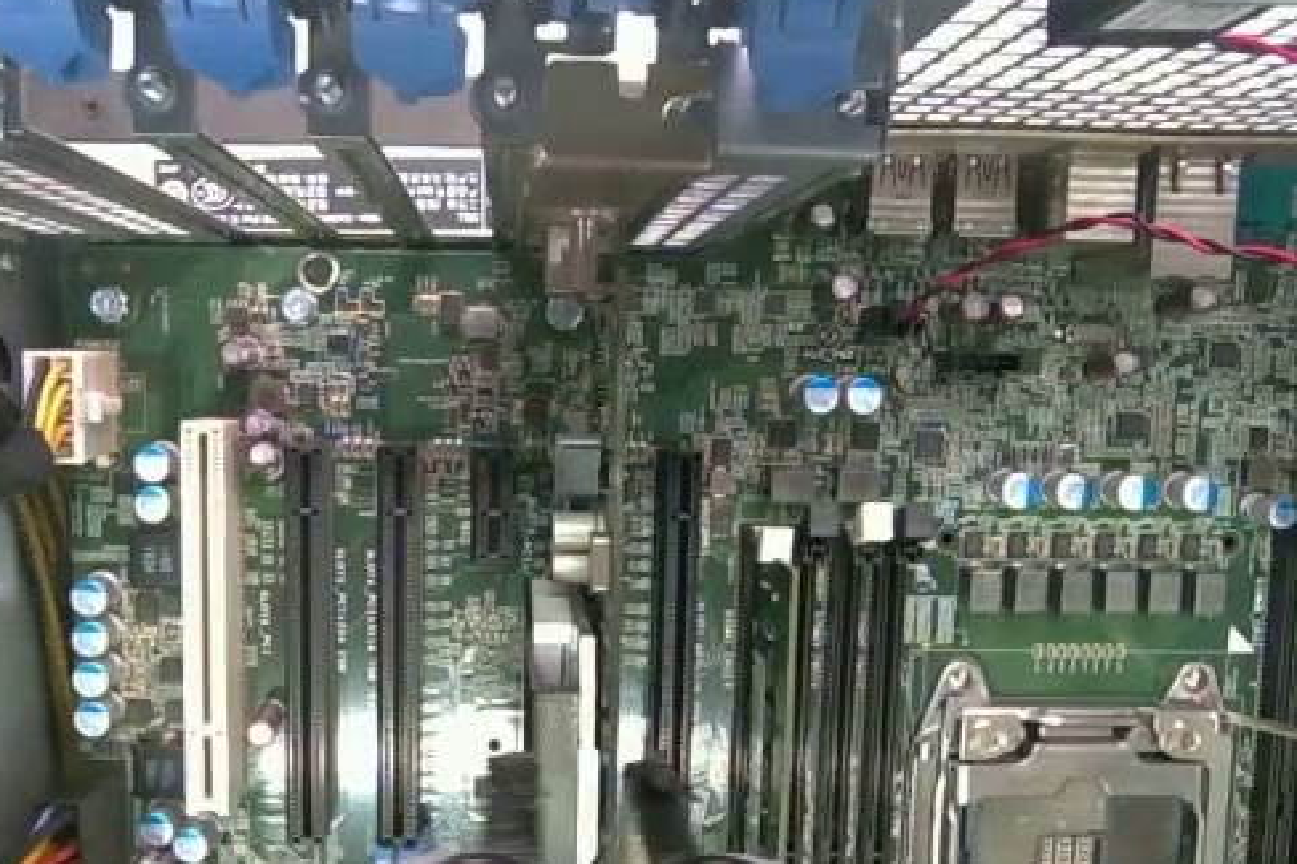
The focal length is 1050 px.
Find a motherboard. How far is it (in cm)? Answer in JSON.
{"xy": [827, 525], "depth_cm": 21.9}
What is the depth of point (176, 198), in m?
0.173
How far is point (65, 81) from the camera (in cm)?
11.6
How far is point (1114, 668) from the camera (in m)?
0.240
